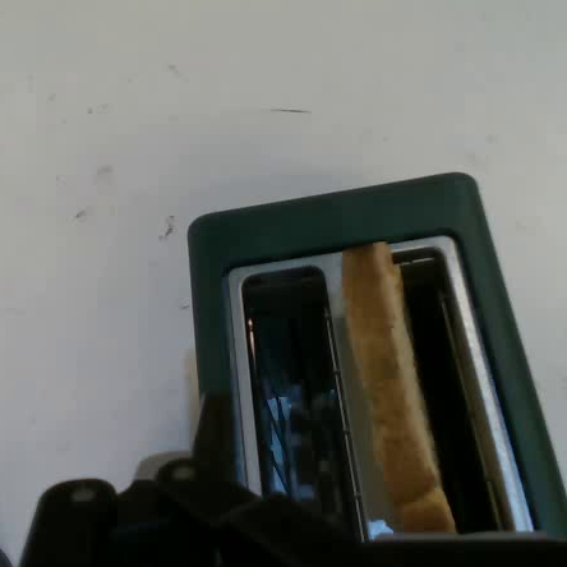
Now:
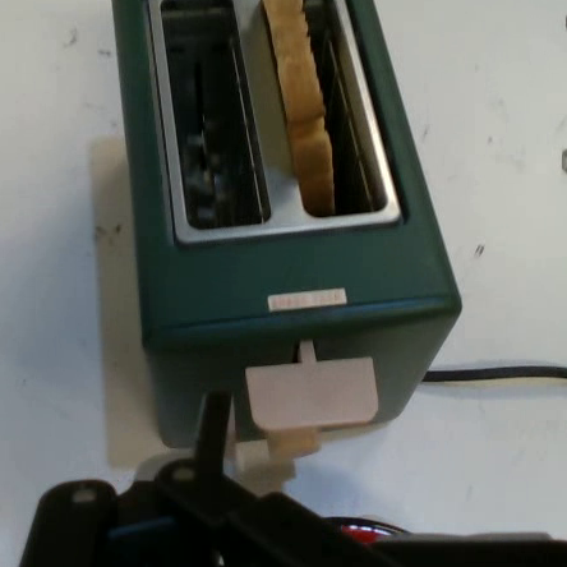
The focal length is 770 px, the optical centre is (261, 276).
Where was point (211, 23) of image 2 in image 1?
[301, 289]
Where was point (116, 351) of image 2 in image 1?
out of view
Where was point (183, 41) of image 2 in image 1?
[269, 307]
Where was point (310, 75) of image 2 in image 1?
[416, 450]
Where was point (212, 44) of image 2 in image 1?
[305, 304]
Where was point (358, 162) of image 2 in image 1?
[487, 484]
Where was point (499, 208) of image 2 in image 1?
out of view
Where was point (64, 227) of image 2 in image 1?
[160, 459]
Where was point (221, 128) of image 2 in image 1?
[322, 378]
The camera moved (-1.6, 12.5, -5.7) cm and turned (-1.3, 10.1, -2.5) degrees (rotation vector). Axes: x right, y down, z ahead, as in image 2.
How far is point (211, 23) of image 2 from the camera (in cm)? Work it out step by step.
Match in image 1: (301, 289)
Lens distortion: small
Corrected for the turn = (301, 289) rotated by (1.3, -10.1, 2.5) degrees = (165, 270)
Parallax in y = 270 - 23 = 247 px
Pixels from centre = 270 - 276 = -6 px
Depth = (focal length · move down - pixels from centre · move ahead) / parallax = (770 · 12.5 - (-6) · (-5.7)) / 247 = (9625 - 34.2) / 247 = 9590.8 / 247 = 38.8 cm
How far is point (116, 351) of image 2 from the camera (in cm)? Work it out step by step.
Match in image 1: out of view, so can't triangulate
Depth by eye ≈ 46.0 cm
